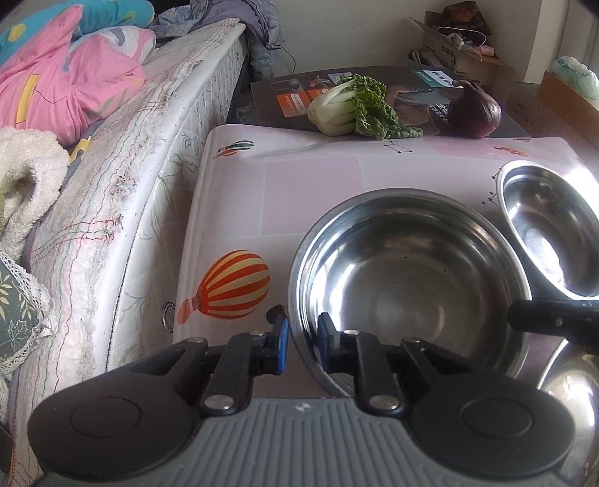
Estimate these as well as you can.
Query: camera to point (101, 320) distance pls
Reply in plain English.
Result: The distance from the camera to point (101, 320) is 20.3cm.
Query: I'm wondering how far point (443, 247) is from point (101, 320). Reply in plain English.
Result: The real-world distance between point (101, 320) and point (443, 247) is approximately 29.6cm.
Query: Now find how far point (253, 171) is from point (308, 320). Reply in plain English.
Result: The straight-line distance between point (308, 320) and point (253, 171) is 21.1cm.
Query: depth from camera for point (369, 367)
Reply in plain English.
Result: The camera sees point (369, 367) at a depth of 7.3cm.
Query: Give me the depth of point (443, 247). Reply in plain English.
Result: From the viewpoint of this photo, point (443, 247) is 18.7cm away.
Query: how far apart point (369, 367) and point (534, 262)
Reply in plain English.
Result: The segment joining point (369, 367) and point (534, 262) has a length of 18.7cm.
